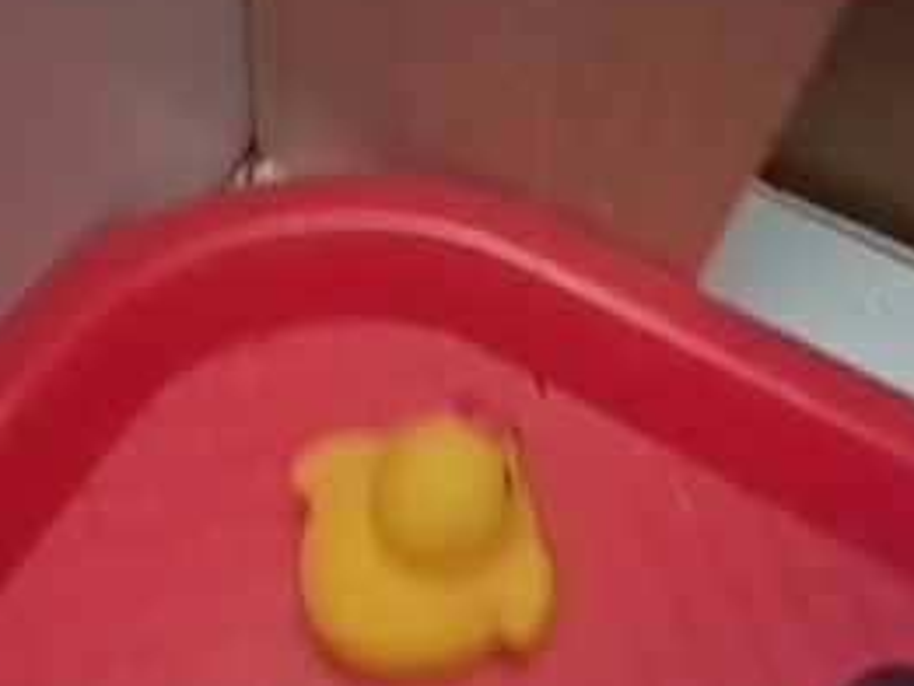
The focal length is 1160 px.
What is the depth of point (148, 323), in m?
0.171
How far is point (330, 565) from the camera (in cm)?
15.0
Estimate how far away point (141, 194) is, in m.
0.178
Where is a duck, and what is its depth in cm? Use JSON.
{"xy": [418, 544], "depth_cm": 14.3}
